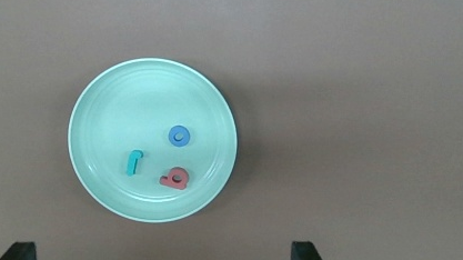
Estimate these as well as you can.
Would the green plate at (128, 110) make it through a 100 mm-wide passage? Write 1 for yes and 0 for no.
0
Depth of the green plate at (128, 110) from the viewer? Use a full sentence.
The green plate at (128, 110) lies at roughly 517 mm from the camera.
